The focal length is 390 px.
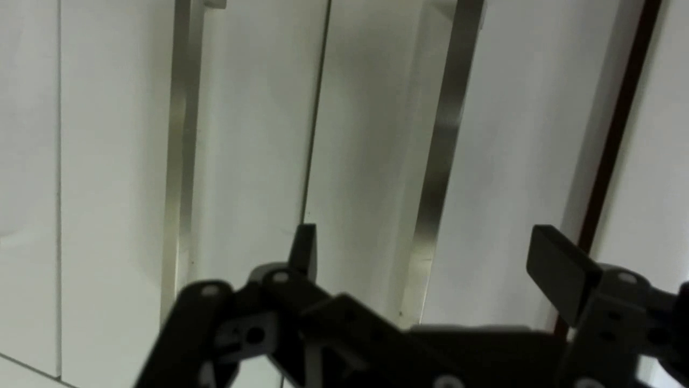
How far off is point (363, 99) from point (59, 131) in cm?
26.2

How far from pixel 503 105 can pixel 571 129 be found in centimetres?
3.6

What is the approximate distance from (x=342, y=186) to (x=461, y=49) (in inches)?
4.12

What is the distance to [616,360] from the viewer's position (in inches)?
2.98

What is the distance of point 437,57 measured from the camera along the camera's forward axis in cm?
21.8

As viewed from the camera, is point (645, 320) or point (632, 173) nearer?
point (645, 320)

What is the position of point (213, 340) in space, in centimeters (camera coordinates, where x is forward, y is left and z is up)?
(9.1, 3.1, -3.3)

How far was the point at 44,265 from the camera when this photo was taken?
1.164 feet

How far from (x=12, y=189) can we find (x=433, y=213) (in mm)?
375

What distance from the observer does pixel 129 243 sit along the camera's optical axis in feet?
1.034

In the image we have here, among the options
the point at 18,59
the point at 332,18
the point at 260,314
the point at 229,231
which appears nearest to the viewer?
the point at 260,314

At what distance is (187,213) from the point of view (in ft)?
0.874

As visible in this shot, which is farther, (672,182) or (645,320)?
(672,182)

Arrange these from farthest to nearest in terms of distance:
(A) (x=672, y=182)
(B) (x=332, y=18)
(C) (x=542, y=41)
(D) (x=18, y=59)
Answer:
(D) (x=18, y=59)
(B) (x=332, y=18)
(C) (x=542, y=41)
(A) (x=672, y=182)

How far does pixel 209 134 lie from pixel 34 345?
11.60 inches

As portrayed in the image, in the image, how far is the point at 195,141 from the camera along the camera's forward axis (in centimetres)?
25.9

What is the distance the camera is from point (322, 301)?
0.098 meters

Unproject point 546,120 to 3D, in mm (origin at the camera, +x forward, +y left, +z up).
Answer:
(206, -104, 39)

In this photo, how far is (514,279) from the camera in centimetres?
22.3

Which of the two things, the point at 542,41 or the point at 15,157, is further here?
the point at 15,157

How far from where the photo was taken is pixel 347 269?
0.256 meters

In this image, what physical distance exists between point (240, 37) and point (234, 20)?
0.039ft

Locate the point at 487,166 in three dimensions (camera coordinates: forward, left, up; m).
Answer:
(0.219, -0.078, 0.016)
